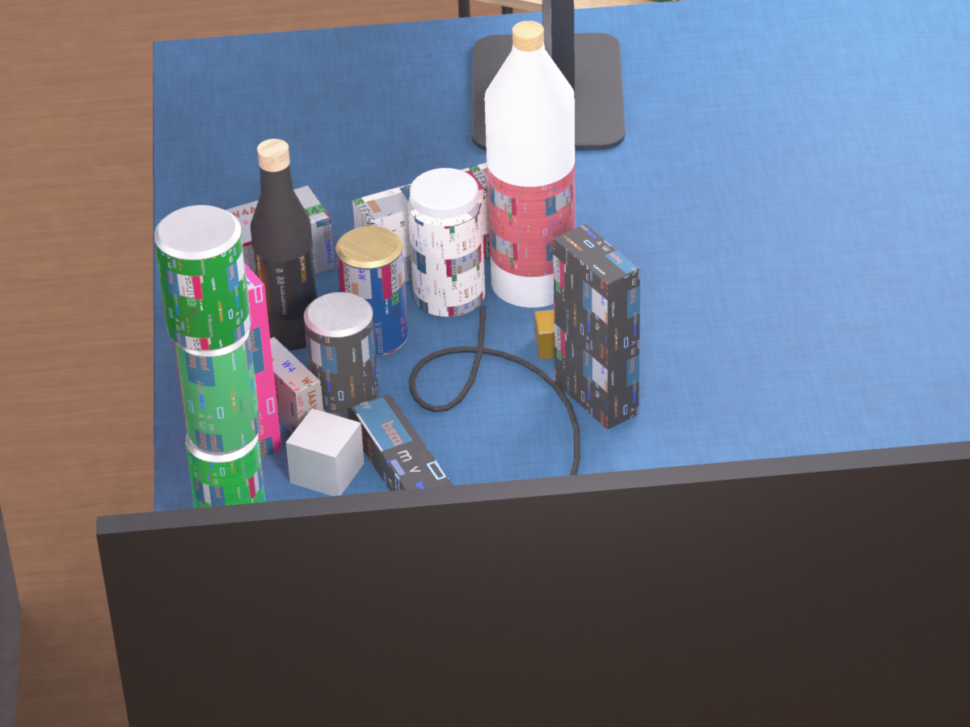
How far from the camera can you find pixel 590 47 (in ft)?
10.128

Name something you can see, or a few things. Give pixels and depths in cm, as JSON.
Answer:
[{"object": "can", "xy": [203, 278], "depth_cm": 227.4}]

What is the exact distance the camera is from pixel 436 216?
8.702 ft

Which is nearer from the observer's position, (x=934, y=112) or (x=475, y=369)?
(x=475, y=369)

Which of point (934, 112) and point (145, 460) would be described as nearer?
point (934, 112)

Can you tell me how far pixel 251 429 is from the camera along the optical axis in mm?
2410

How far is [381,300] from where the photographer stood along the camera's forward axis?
264.5 cm

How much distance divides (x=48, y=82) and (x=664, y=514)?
9.306 ft

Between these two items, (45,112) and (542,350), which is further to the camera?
(45,112)

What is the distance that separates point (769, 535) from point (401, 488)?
0.488 metres

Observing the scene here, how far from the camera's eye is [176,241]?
7.457ft

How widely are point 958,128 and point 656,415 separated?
1.920 ft

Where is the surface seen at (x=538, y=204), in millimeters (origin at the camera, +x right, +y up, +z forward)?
(53, 158, 2663)

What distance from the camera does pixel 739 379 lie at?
2.655 meters

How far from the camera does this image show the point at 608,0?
3.658 metres

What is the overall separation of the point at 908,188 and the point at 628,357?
0.488m

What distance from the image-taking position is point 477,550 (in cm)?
210.4

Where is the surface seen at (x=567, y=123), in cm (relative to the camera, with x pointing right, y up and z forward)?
(8.0, 23.5, 262.1)
